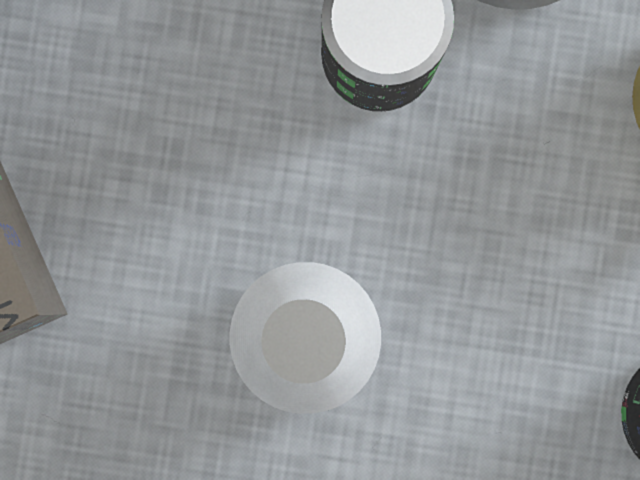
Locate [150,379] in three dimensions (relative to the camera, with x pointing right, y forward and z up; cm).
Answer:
(-7.7, 104.1, -6.4)

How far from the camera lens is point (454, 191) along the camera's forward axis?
1.043 m

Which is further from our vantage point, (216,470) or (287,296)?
(216,470)

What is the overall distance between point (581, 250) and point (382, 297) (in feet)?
0.306

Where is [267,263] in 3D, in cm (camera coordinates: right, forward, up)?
(-2.4, 104.2, -1.1)

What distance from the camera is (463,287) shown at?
1042mm

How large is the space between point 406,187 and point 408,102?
0.040 metres

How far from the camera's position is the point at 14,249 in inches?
37.36

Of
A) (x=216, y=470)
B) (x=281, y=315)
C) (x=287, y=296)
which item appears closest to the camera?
(x=281, y=315)

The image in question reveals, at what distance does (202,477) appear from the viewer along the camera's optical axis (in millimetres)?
1039

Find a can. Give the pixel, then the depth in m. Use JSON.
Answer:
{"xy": [383, 49], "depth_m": 0.911}

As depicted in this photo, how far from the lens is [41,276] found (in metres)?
1.003

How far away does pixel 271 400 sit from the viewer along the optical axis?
897 millimetres

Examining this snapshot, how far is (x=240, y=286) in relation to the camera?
104.2 centimetres

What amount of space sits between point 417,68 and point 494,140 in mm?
140

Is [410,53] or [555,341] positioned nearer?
[410,53]

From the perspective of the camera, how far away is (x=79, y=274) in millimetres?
1042

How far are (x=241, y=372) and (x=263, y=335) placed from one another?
9.1 cm
